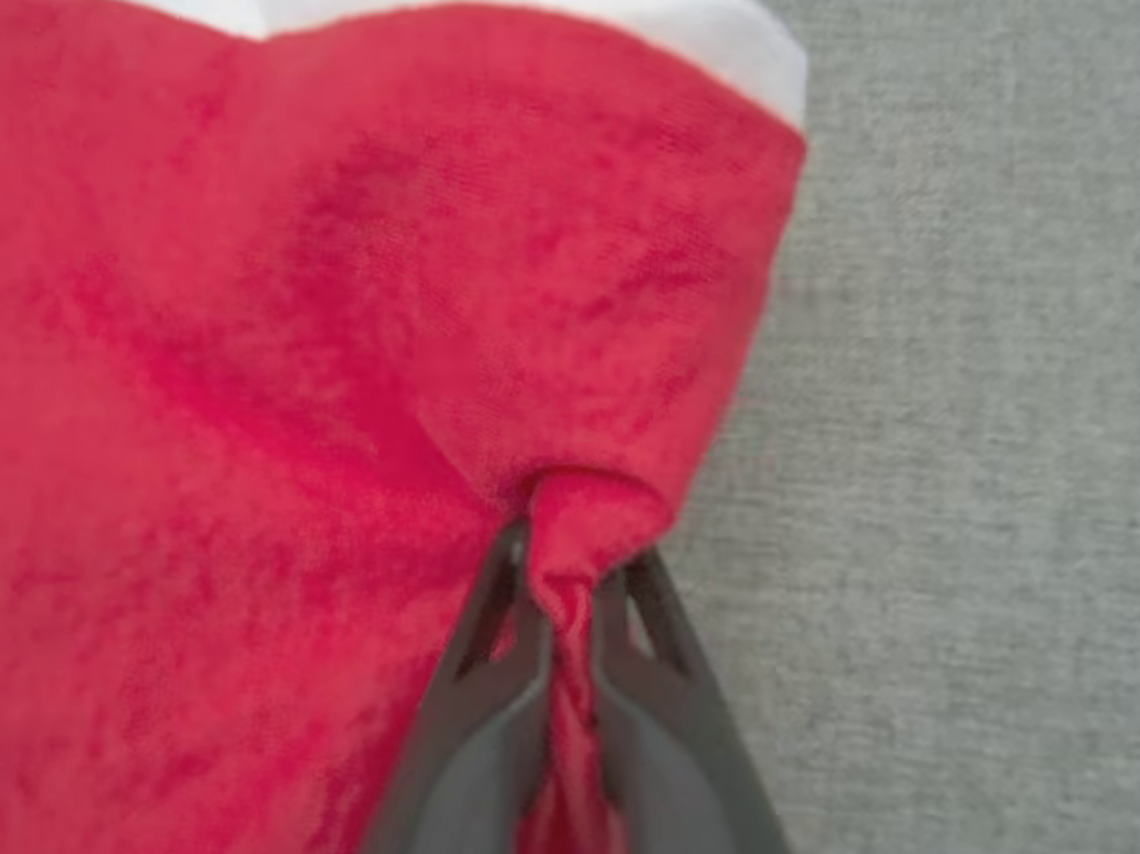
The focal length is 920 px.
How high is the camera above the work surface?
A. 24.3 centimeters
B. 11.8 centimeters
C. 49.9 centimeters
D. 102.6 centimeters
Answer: B
